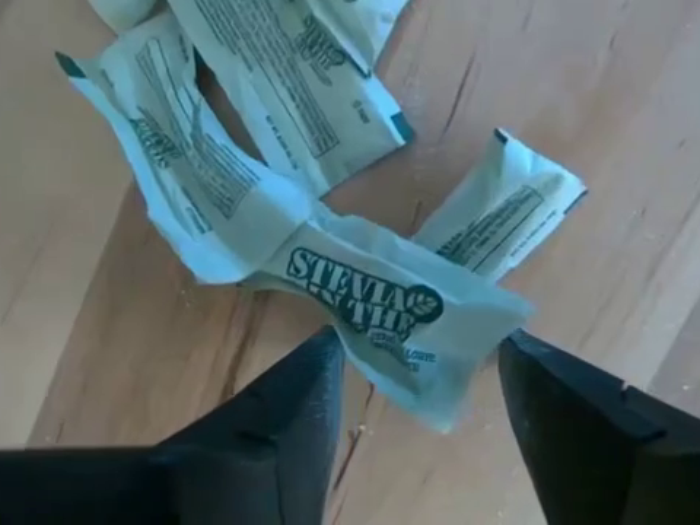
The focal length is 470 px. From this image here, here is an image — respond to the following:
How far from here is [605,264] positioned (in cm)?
10.6

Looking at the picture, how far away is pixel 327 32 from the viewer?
0.100 metres

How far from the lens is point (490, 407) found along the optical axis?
0.111m

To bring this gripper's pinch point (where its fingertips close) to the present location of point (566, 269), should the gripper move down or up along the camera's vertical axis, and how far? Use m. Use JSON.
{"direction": "up", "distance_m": 0.017}

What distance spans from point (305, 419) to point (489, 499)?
67 mm

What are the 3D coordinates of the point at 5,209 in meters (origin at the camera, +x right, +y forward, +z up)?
(-0.082, 0.117, 0.013)

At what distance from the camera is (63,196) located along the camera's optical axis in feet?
0.379

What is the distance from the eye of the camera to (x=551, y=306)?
4.24 inches

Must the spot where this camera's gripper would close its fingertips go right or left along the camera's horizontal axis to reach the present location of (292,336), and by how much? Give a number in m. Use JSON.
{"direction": "left", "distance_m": 0.031}

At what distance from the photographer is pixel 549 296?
10.7 centimetres

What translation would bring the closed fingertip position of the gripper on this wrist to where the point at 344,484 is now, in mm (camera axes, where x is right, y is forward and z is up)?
(-19, 8, -36)

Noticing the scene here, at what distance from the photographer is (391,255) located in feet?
0.311

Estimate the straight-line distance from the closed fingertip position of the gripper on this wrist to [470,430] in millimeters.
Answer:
25

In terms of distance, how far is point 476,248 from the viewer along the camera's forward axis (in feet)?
0.329

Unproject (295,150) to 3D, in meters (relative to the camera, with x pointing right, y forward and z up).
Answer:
(-0.012, 0.104, 0.024)

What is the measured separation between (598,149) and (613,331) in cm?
4.2

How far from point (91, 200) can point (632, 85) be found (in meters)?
0.127

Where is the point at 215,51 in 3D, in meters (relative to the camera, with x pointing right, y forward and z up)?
(-0.028, 0.102, 0.044)

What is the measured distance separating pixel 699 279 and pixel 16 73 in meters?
0.165

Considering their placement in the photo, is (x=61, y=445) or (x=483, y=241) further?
(x=61, y=445)

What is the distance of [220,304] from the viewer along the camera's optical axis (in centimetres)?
11.5

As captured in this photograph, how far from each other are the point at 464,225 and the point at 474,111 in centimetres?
2.6
